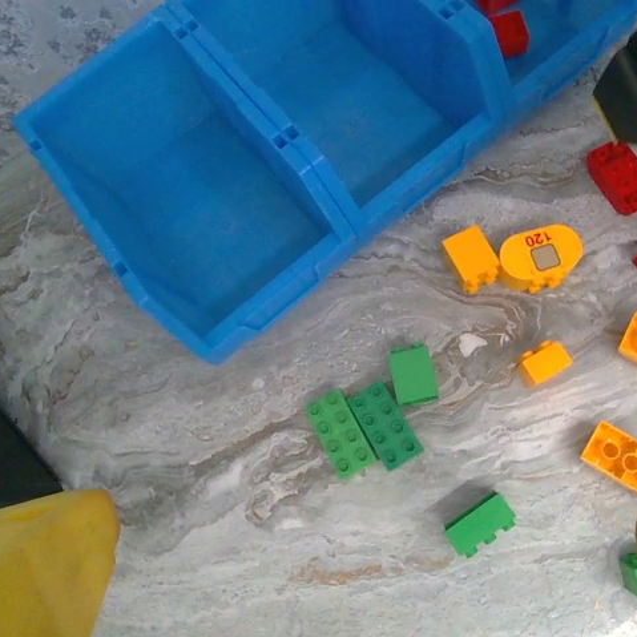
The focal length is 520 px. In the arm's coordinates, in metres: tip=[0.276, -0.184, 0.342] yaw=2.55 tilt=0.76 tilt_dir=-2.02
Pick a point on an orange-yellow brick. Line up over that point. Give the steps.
Orange-yellow brick: pixel (616, 452)
Where the gripper would land: (432, 490)
Offset right in the picture: about 0.134 m
Offset up in the picture: about 0.025 m
Picture right, in the arm's axes = (cos(yaw), sin(yaw)) = (cos(2.55), sin(2.55)) = (-0.830, 0.558)
Picture up, in the arm's axes = (-sin(yaw), cos(yaw)) = (-0.558, -0.830)
Move = offset right * picture right + offset up * picture up = 0.134 * (-0.830, 0.558) + 0.025 * (-0.558, -0.830) = (-0.125, 0.054) m
Target = tip + move = (0.276, -0.184) + (-0.125, 0.054) = (0.151, -0.130) m
Length of the move = sqrt((-0.125)^2 + 0.054^2) = 0.136 m
Lined up already (within 0.02 m)? 0.136 >= 0.02, so no
